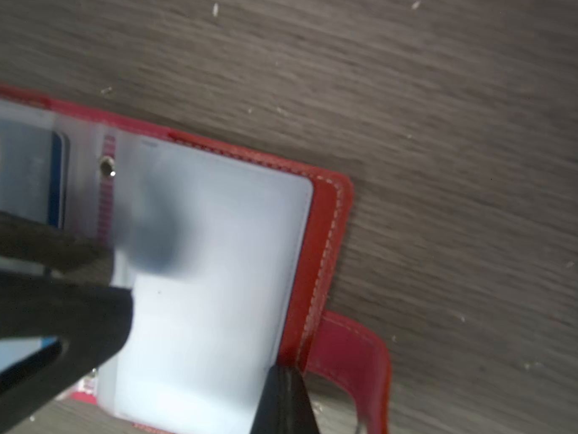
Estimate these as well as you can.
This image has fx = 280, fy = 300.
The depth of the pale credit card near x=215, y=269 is 3 inches.
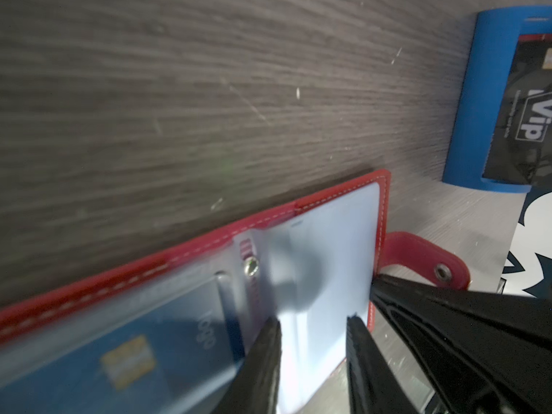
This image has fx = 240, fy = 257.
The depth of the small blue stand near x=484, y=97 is 5 inches.
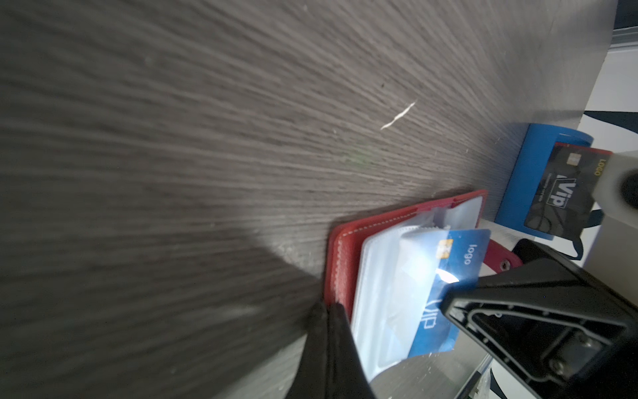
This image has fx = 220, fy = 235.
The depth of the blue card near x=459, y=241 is 5 inches.
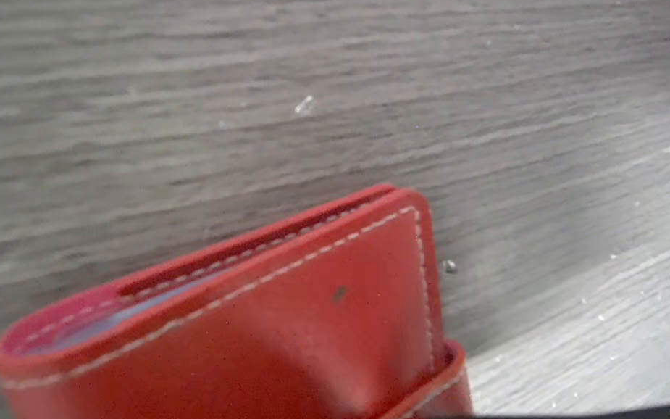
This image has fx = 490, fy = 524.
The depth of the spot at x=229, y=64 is 3 inches.
